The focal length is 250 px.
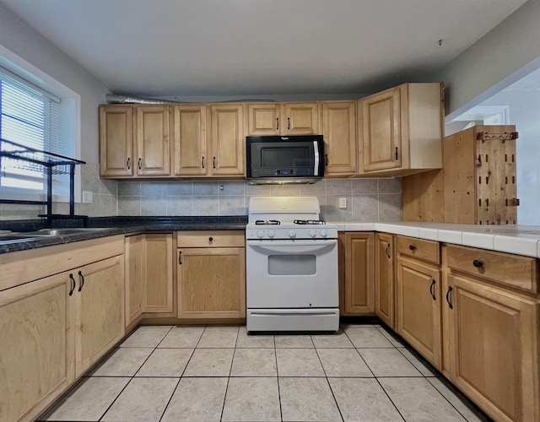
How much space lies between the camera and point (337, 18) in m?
1.65

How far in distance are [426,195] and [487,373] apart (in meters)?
1.60

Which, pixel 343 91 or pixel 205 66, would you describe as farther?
pixel 343 91

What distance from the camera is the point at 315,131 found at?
2.45 m

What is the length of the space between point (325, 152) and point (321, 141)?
0.12 meters

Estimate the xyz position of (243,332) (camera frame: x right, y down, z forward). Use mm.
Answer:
(-220, 1003, 2104)

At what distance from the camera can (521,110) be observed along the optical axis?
2893 mm

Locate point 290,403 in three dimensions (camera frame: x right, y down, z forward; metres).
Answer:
(0.11, 0.99, 1.30)

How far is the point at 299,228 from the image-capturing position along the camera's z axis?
205 cm

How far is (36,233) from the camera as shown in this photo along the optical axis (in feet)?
5.14

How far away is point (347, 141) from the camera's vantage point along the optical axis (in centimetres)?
246

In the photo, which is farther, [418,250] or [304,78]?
[304,78]

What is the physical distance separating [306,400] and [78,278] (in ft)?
4.50

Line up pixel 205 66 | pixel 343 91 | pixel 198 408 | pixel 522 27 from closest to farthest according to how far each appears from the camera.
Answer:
pixel 198 408 → pixel 522 27 → pixel 205 66 → pixel 343 91

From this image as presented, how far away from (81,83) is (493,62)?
321 cm

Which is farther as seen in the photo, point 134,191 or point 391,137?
point 134,191

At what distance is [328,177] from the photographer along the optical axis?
100 inches

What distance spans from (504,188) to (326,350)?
1750 mm

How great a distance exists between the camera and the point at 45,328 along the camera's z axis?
45.3 inches

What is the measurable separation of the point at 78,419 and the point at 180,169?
6.13 ft

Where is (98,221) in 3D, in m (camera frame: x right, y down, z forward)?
(-1.60, 0.10, 2.37)

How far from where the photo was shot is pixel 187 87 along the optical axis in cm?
253

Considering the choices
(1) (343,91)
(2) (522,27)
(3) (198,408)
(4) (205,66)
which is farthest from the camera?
(1) (343,91)
